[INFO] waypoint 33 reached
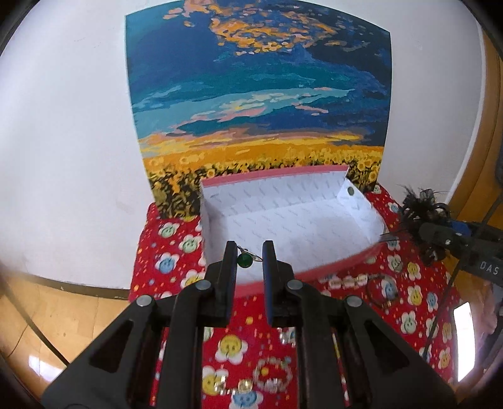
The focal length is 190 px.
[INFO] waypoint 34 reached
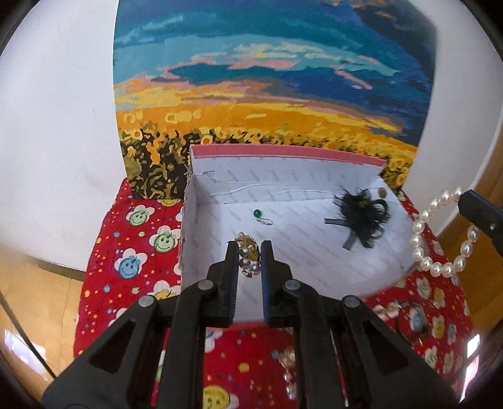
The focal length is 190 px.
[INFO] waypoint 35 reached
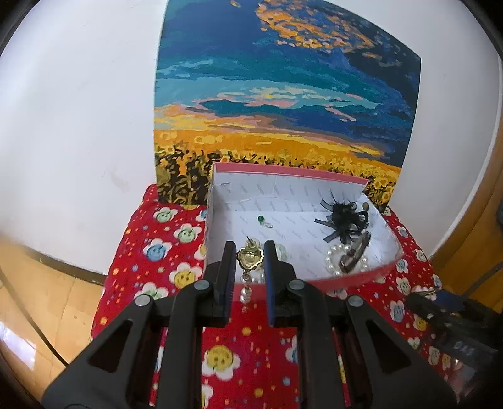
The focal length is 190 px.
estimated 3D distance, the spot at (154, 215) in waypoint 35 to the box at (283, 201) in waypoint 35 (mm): 217
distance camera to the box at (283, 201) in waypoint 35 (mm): 326
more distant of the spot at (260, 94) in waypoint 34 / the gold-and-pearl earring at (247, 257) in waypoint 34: spot at (260, 94) in waypoint 34
